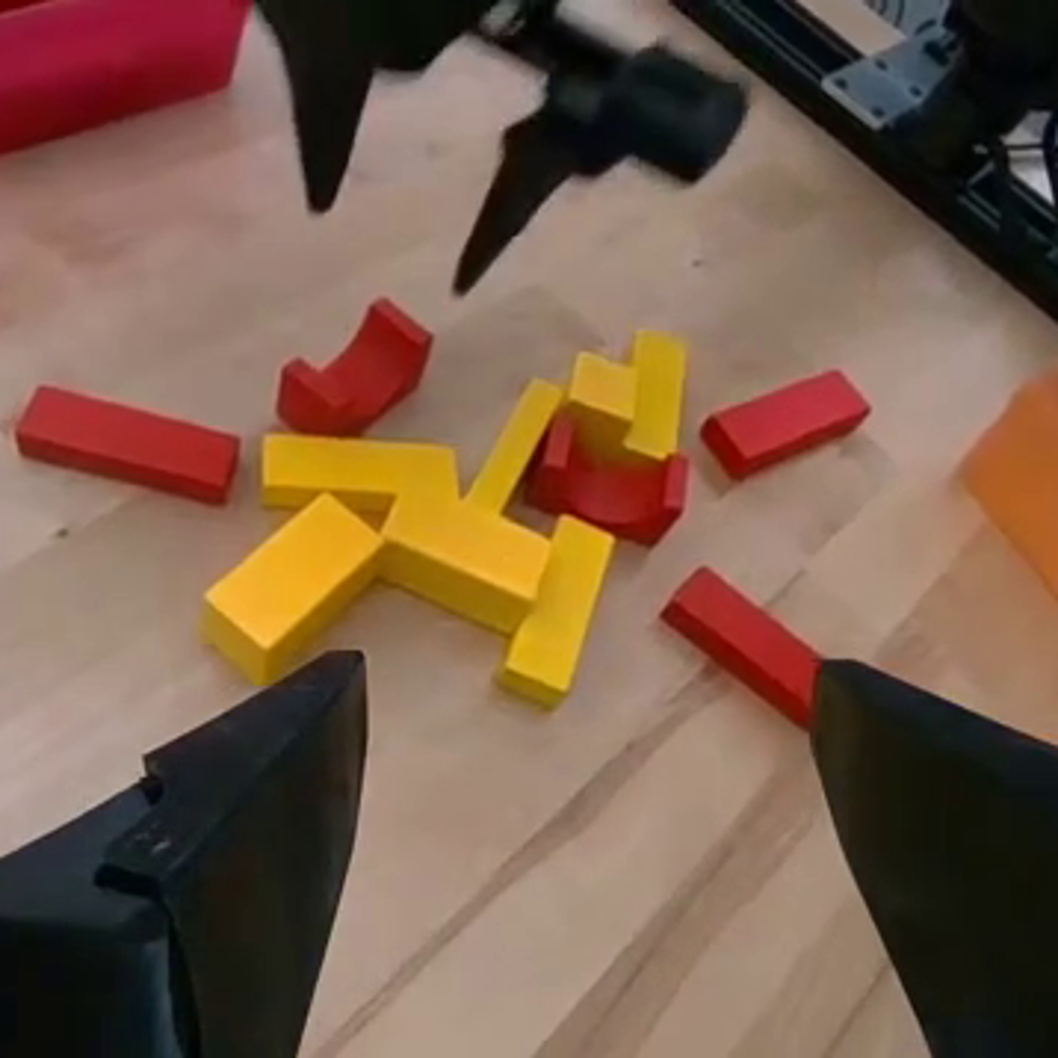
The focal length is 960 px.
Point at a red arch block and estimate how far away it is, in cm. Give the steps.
Pixel: (335, 397)
Opposite edges: (288, 424), (422, 328)
Apparent size = sqrt((422 - 288)**2 + (424 - 328)**2) = 165 px
Real size ~ 6.8 cm
Depth = focal length * real size / apparent size = 960 * 6.8 / 165 = 39.6 cm
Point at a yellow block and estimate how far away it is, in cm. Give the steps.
Pixel: (276, 601)
Opposite edges: (223, 655), (359, 519)
Apparent size = sqrt((359 - 223)**2 + (655 - 519)**2) = 192 px
Real size ~ 6.6 cm
Depth = focal length * real size / apparent size = 960 * 6.6 / 192 = 33.0 cm
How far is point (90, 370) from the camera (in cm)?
37.7
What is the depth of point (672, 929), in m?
0.327
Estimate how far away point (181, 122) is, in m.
0.463
